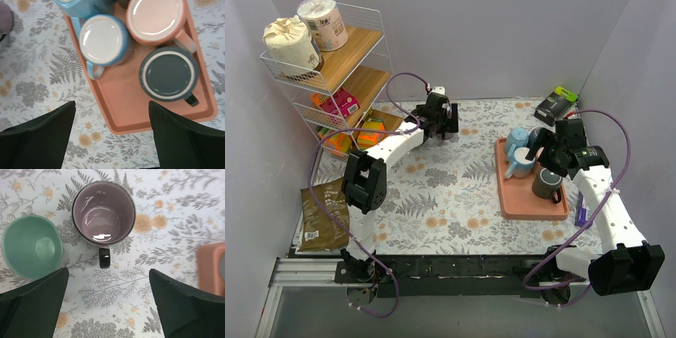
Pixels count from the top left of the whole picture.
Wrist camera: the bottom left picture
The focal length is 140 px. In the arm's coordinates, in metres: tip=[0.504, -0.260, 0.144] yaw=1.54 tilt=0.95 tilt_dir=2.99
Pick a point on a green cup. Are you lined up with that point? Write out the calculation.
Green cup: at (31, 246)
Going straight down, the gripper lands at: (102, 268)
Gap right in the image ~ -0.123 m
Gap up in the image ~ 0.037 m
Image right, in the arm's axes = (cos(yaw), sin(yaw)) = (cos(1.54), sin(1.54)) = (0.031, 1.000)
Image up, in the arm's axes = (-sin(yaw), cos(yaw)) = (-1.000, 0.031)
Move = gap right * image right + gap up * image up = -0.123 * (0.031, 1.000) + 0.037 * (-1.000, 0.031) = (-0.041, -0.122) m
Target = tip + move = (0.504, -0.260) + (-0.041, -0.122) = (0.463, -0.382) m
Length of the move = sqrt((-0.041)**2 + (-0.122)**2) = 0.129 m
Lined up (within 0.02 m)? 0.129 >= 0.02, so no
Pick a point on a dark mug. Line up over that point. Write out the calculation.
Dark mug: at (103, 213)
Going straight down, the gripper lands at: (102, 268)
Gap right in the image ~ 0.007 m
Gap up in the image ~ 0.106 m
Image right, in the arm's axes = (cos(yaw), sin(yaw)) = (cos(1.54), sin(1.54)) = (0.031, 1.000)
Image up, in the arm's axes = (-sin(yaw), cos(yaw)) = (-1.000, 0.031)
Move = gap right * image right + gap up * image up = 0.007 * (0.031, 1.000) + 0.106 * (-1.000, 0.031) = (-0.106, 0.010) m
Target = tip + move = (0.504, -0.260) + (-0.106, 0.010) = (0.398, -0.250) m
Length of the move = sqrt((-0.106)**2 + 0.010**2) = 0.106 m
Lined up before moving (within 0.02 m)? 0.106 >= 0.02, so no
